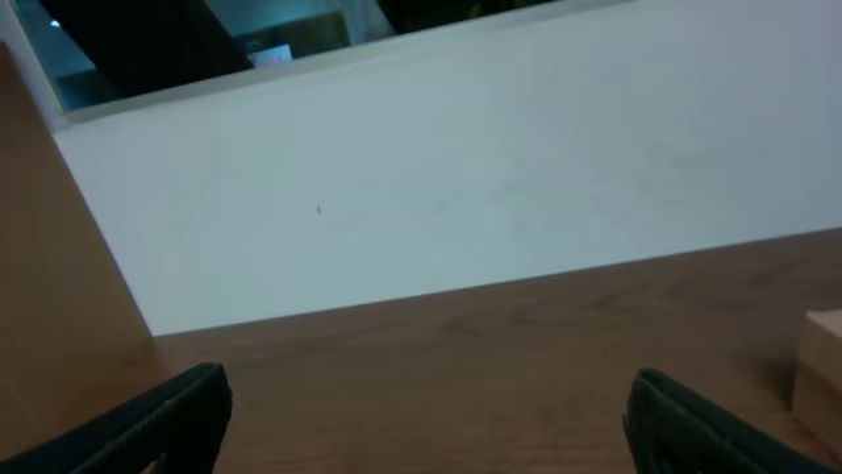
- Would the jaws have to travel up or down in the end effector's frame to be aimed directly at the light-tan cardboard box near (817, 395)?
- Down.
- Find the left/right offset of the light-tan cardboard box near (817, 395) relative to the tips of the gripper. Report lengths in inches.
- Right 11.9 in.
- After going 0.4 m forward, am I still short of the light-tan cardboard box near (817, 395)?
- No.
